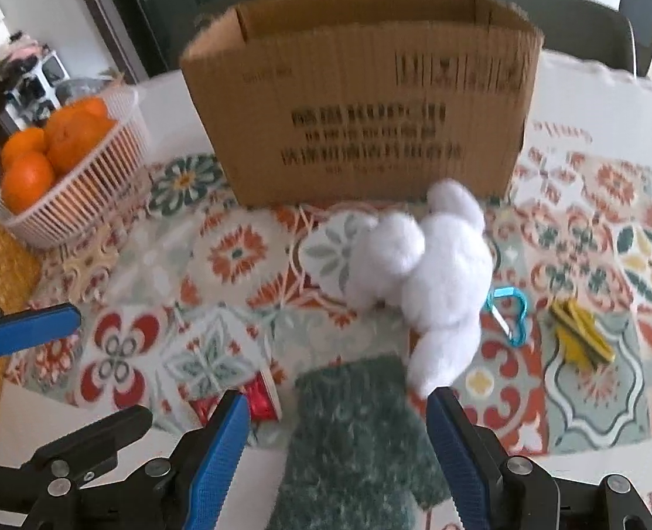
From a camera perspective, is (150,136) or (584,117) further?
(150,136)

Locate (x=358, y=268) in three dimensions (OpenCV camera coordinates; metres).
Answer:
(0.020, 0.002, 0.223)

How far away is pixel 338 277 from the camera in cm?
26.8

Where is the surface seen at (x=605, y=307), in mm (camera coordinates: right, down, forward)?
(214, 27, 216)

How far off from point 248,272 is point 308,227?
61 mm

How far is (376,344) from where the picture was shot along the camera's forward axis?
23.4 cm

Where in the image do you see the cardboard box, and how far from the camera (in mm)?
[361,98], 216 mm

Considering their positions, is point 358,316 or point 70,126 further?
point 70,126

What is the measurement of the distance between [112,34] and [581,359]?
1.887 meters

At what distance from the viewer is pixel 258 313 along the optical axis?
26.2 centimetres

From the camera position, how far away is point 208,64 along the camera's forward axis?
0.198 metres

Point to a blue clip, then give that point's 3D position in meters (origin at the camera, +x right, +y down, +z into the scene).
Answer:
(510, 309), at (0.130, 0.029, 0.230)

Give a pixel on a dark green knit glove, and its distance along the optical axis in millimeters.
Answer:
[358,461], 171 millimeters

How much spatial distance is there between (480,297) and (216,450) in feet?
0.560

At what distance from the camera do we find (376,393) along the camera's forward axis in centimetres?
18.9

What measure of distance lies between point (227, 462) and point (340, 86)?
0.693 ft

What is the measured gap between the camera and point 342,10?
27.9 cm

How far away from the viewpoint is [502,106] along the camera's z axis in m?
0.205

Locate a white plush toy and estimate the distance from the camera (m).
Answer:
(425, 274), 0.198 m

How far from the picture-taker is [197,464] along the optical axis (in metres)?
0.076

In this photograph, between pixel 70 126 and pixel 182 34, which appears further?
pixel 182 34
